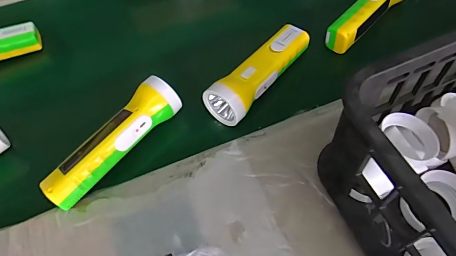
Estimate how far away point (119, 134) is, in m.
0.357
